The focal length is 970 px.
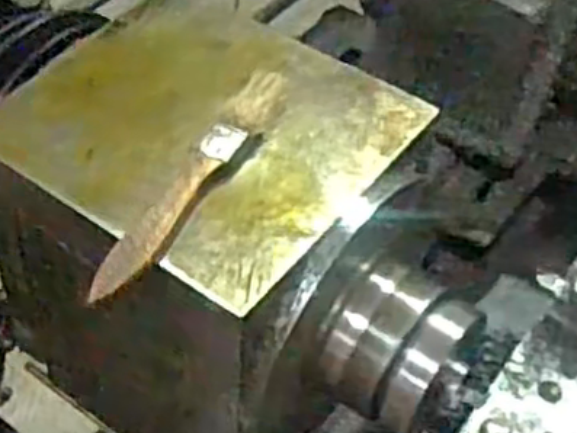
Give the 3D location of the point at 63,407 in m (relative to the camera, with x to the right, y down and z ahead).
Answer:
(-0.161, 0.135, 0.675)

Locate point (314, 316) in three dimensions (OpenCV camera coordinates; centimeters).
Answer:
(1.0, 4.5, 44.5)

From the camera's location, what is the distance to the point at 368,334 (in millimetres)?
445

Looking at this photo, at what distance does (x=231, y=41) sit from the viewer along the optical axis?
19.65 inches

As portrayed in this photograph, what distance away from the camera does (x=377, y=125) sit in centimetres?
46.9

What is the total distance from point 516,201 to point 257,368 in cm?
36.0

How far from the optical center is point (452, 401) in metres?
0.448

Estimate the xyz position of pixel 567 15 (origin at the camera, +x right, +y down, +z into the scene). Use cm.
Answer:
(16.9, -12.4, 61.2)

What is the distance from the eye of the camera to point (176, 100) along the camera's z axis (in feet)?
1.565

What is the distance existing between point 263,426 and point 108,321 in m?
0.096

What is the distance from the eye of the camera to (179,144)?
0.466 metres

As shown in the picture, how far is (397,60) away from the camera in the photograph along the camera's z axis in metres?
0.700

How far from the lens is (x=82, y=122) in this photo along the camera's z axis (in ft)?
1.519

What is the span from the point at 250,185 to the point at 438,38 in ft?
0.936

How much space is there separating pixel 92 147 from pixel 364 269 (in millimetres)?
141

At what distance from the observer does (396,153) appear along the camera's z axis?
0.450 metres

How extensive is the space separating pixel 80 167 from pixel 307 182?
4.18 inches
